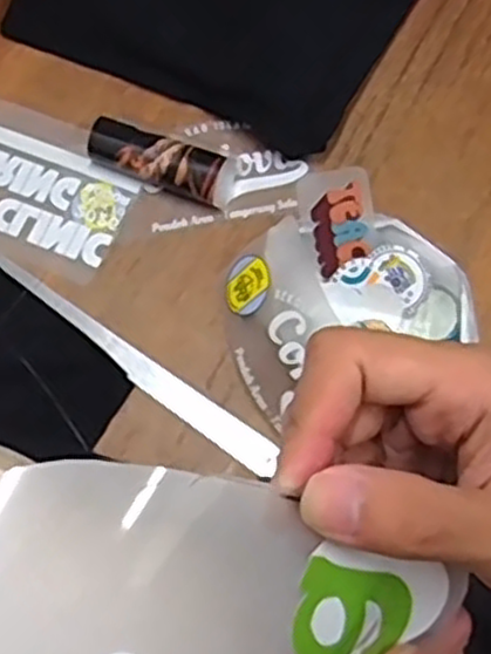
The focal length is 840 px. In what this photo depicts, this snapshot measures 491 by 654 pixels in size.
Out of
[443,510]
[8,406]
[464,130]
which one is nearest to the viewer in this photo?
[443,510]

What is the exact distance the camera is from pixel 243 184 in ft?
2.63

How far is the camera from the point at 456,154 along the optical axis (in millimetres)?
808

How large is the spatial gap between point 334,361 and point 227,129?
0.64 m

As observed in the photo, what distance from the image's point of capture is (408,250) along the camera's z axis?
74.1cm

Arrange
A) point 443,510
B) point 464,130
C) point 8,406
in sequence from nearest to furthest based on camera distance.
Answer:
point 443,510 → point 8,406 → point 464,130

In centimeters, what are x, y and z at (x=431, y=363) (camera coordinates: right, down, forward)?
(4.9, 1.0, 22.1)

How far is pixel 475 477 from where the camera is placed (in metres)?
0.23

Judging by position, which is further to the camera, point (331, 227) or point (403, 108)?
point (403, 108)

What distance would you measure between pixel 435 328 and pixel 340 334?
539 millimetres

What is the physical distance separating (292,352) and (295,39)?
339 mm

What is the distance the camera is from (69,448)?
2.333ft

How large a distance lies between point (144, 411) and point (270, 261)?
0.561 ft

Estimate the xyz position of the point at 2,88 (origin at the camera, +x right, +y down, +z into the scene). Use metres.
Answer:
(-0.245, -0.242, 0.839)

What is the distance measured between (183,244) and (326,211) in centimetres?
14.5

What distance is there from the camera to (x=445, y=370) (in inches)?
8.71

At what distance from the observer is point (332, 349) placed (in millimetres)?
218

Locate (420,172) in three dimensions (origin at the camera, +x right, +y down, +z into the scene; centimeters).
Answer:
(17.2, -15.2, 80.6)

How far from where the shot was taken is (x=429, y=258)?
0.74 meters

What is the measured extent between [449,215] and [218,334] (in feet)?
0.83

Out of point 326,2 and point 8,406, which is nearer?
point 8,406

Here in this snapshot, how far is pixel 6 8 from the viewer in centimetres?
86.0
